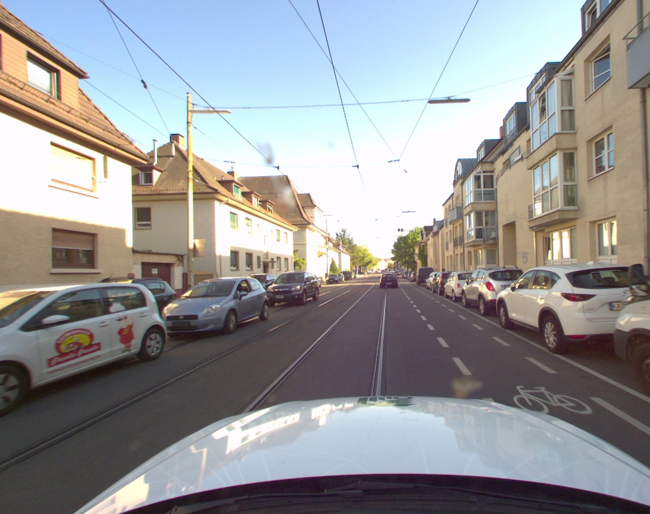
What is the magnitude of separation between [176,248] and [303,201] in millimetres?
32515

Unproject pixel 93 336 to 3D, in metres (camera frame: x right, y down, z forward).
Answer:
(-3.34, 1.17, 5.62)

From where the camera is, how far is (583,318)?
5.03m

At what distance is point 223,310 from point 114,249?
371 inches

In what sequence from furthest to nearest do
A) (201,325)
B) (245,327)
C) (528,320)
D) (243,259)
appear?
(243,259)
(245,327)
(201,325)
(528,320)

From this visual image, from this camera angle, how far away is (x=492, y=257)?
22.8 m

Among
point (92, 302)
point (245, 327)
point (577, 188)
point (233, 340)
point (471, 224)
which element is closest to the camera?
point (92, 302)

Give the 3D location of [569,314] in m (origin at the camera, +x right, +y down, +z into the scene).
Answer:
(4.24, 0.99, 5.22)

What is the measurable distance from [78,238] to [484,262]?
22228 millimetres

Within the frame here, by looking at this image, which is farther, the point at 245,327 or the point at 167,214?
the point at 167,214

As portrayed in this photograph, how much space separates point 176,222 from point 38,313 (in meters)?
20.8

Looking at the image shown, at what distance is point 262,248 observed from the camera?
32.4 metres

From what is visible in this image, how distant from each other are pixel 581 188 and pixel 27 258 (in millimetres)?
18444

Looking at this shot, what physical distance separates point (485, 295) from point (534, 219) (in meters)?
4.99

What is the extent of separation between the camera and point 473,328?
8.46 meters

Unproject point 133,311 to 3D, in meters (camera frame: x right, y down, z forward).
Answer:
(-3.21, 0.94, 6.44)

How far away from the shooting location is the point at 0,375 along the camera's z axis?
4.48m

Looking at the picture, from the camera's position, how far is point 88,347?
18.1 feet

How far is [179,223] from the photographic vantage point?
81.0 ft

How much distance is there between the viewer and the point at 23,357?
4.80m

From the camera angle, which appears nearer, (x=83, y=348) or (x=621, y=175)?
(x=83, y=348)

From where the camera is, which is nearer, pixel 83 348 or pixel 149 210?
pixel 83 348

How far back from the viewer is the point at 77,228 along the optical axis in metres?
14.3
